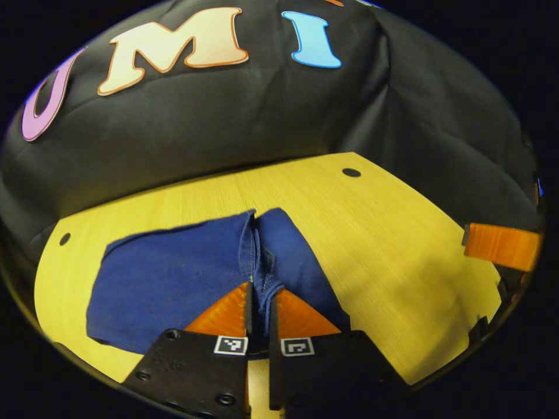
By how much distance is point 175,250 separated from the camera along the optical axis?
0.668 feet

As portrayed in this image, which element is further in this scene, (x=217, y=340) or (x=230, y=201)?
(x=230, y=201)

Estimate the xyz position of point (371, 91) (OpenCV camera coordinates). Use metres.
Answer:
(0.272, -0.382, 0.382)

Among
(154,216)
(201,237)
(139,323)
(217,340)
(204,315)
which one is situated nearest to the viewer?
(217,340)

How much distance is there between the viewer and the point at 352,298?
8.01 inches

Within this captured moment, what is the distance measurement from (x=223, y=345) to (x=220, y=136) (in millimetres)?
437

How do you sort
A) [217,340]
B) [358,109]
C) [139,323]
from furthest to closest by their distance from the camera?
[358,109], [139,323], [217,340]

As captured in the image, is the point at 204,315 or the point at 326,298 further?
the point at 326,298

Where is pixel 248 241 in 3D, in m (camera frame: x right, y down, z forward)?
(-0.032, 0.038, 0.194)

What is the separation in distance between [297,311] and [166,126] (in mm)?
435

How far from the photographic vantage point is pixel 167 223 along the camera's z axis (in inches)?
12.84

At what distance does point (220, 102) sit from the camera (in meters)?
0.330

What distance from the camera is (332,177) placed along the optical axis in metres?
0.462

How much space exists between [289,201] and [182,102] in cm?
33.8

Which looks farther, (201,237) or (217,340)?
(201,237)

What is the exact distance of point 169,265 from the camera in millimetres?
185

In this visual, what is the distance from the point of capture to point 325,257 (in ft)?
0.876

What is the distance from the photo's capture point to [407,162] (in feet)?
1.597

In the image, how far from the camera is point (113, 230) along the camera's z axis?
29.9 cm

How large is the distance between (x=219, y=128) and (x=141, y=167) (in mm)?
220

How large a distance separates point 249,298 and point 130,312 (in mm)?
161

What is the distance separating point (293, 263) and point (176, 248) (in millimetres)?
147

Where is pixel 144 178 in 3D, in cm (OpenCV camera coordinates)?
(-33.8, -9.3, 37.6)
